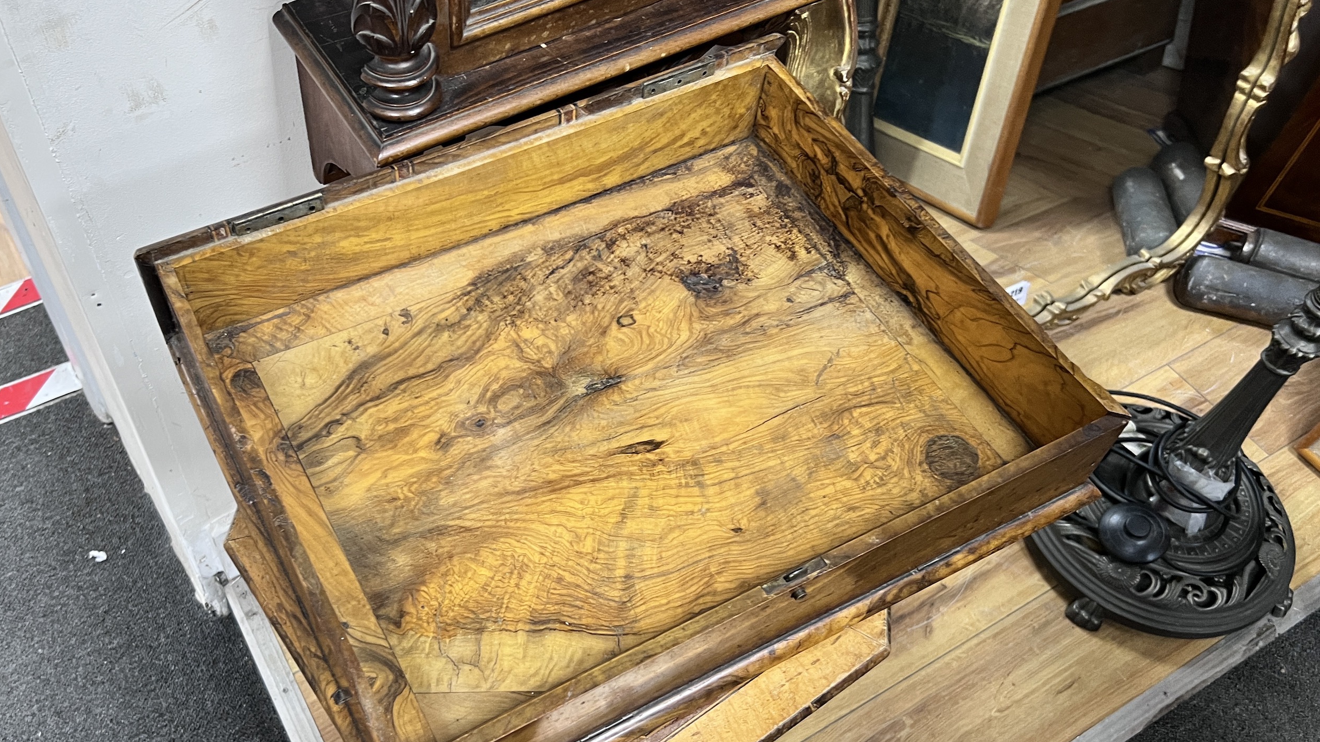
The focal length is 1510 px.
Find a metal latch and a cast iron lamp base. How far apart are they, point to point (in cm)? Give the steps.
Metal latch: at (278, 213), depth ~ 107.9 cm
Cast iron lamp base: at (1179, 555), depth ~ 167.6 cm
Offset across the image ~ 94.0 cm
Depth offset = 167.6 - 107.9 = 59.7 cm
Distance = sqrt(offset across the image**2 + depth offset**2) = sqrt(94.0**2 + 59.7**2) = 111.4 cm
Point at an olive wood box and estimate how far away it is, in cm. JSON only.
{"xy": [607, 427], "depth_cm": 108.7}
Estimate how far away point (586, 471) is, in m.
1.065
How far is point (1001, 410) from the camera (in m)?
1.095
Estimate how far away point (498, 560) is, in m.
1.018
